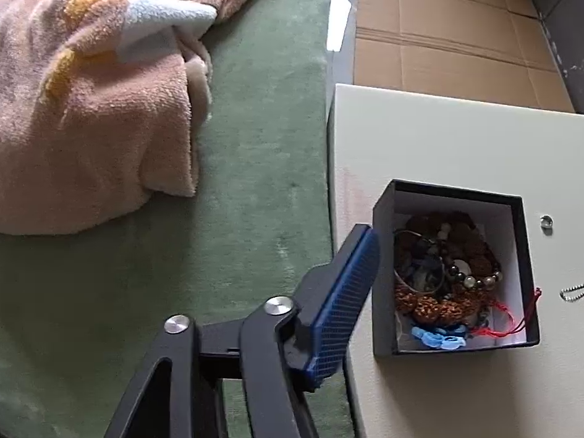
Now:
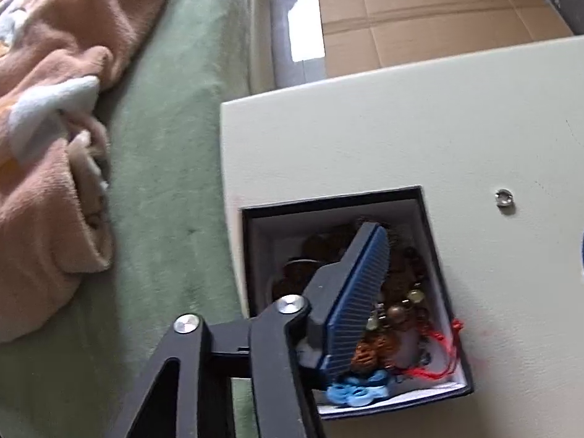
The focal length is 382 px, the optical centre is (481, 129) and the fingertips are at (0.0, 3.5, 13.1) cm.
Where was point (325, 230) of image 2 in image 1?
[426, 213]
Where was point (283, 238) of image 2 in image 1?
[397, 213]
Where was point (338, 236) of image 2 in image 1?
[435, 220]
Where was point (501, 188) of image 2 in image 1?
[545, 215]
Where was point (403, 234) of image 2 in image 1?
[478, 230]
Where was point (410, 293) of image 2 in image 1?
[494, 269]
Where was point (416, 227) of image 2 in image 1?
[500, 225]
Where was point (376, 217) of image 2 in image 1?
[468, 212]
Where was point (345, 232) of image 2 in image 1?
[439, 218]
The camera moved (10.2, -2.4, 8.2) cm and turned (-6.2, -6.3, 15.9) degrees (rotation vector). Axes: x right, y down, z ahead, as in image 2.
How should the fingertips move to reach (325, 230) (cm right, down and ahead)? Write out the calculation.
Same point in image 1: (426, 213)
Lens distortion: too large to triangulate
Estimated depth ≈ 21.3 cm
Right of the camera ≈ -9.5 cm
Down from the camera ≈ 6.2 cm
From the fingertips = (right, down, depth) - fingertips = (-9.5, 6.2, 21.3) - (0.0, 3.5, 13.1) = (-9.5, 2.7, 8.2) cm
If I closed now, would that point be between the fingertips? no
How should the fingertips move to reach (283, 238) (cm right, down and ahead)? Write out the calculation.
Same point in image 1: (397, 213)
Lens distortion: too large to triangulate
Estimated depth ≈ 20.4 cm
Right of the camera ≈ -12.1 cm
Down from the camera ≈ 6.7 cm
From the fingertips = (right, down, depth) - fingertips = (-12.1, 6.7, 20.4) - (0.0, 3.5, 13.1) = (-12.1, 3.2, 7.3) cm
If I closed now, would that point be between the fingertips? no
